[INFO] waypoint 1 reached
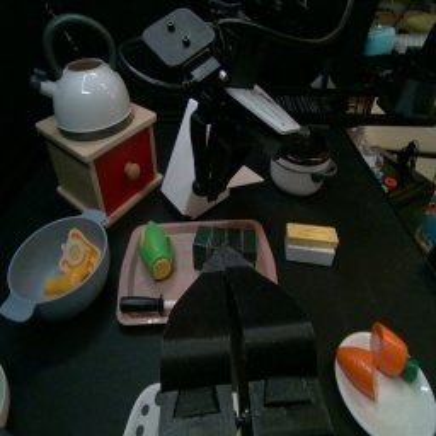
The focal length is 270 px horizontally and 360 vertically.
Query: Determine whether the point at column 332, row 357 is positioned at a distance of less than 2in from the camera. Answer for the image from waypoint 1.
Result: no
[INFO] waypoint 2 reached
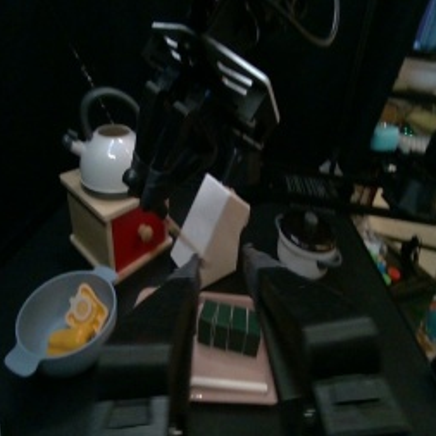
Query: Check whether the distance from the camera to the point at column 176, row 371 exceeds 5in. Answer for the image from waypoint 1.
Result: no
